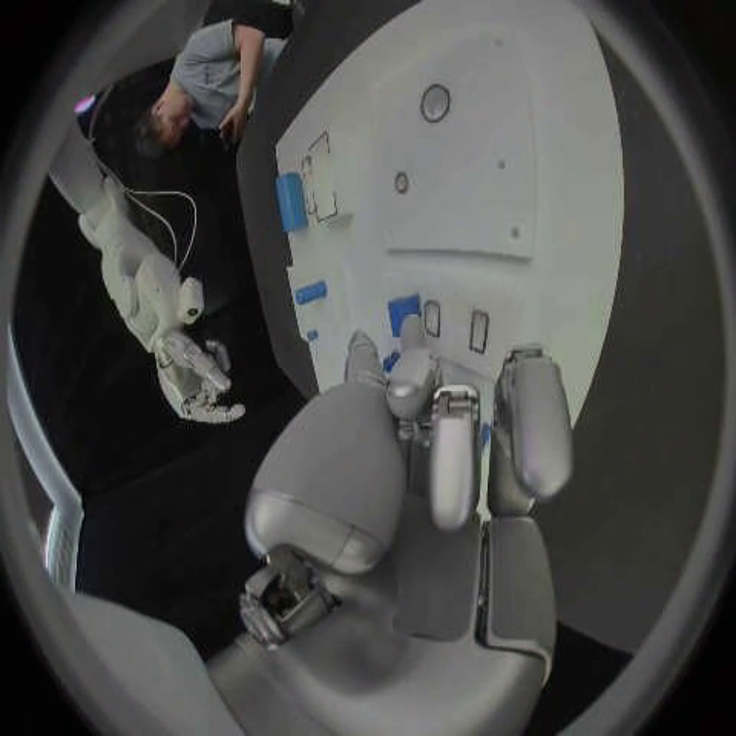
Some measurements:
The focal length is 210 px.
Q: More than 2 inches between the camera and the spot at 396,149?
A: Yes.
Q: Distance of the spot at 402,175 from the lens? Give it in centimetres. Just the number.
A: 12.9
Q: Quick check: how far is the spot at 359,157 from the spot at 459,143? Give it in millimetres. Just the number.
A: 101
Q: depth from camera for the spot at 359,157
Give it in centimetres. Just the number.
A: 15.6
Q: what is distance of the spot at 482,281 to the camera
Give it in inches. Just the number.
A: 4.7
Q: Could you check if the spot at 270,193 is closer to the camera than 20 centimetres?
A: No.
